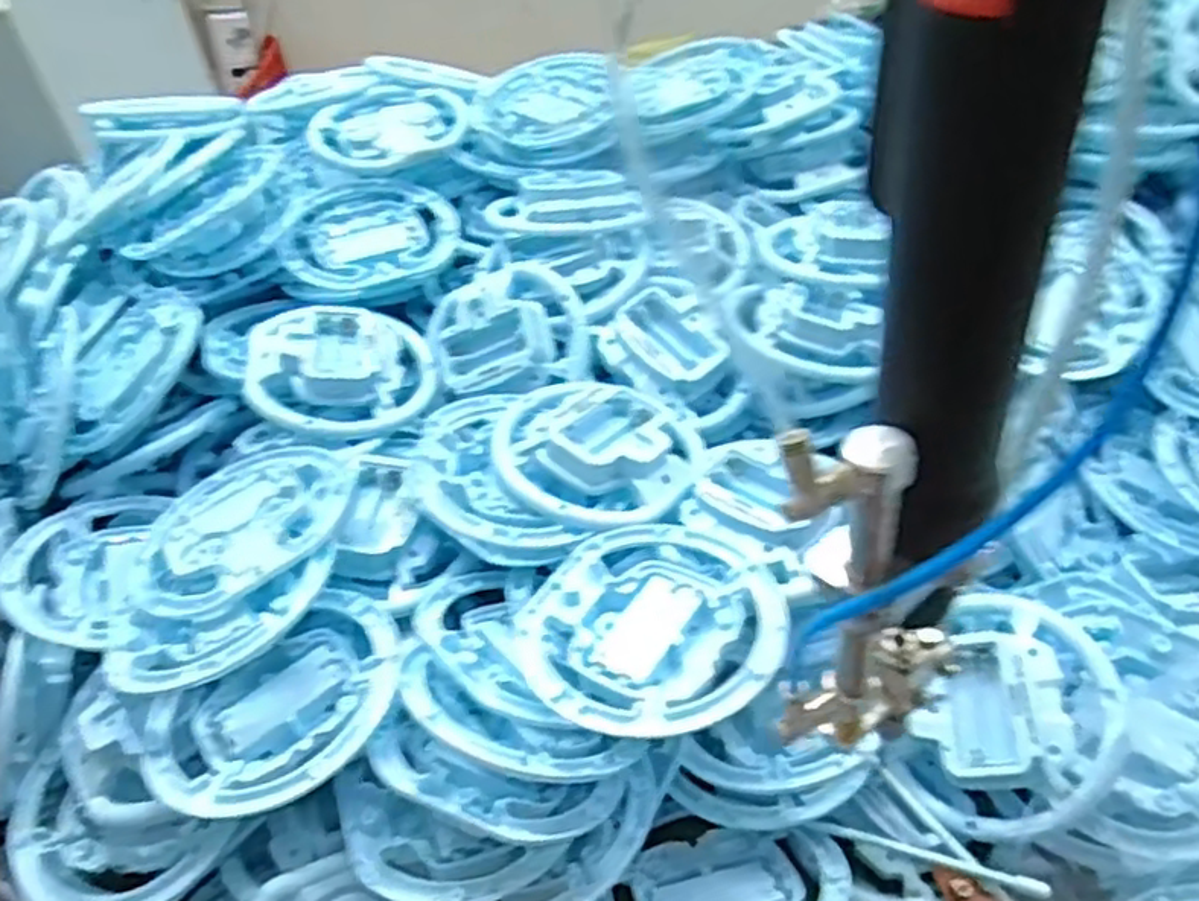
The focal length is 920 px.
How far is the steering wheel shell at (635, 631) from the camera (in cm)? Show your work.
Opposite edges: (513, 631), (790, 631)
Real size ≈ 11.3 cm
Apparent size = 790 - 513 = 277 px
Distance from the camera = focal length * real size / apparent size = 920 * 11.3 / 277 = 37.5 cm
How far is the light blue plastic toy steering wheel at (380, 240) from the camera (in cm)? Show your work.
Opposite edges: (277, 255), (459, 221)
Real size ≈ 11.4 cm
Apparent size = sqrt((459 - 277)^2 + (255 - 221)^2) = 185 px
Distance from the camera = focal length * real size / apparent size = 920 * 11.4 / 185 = 56.7 cm
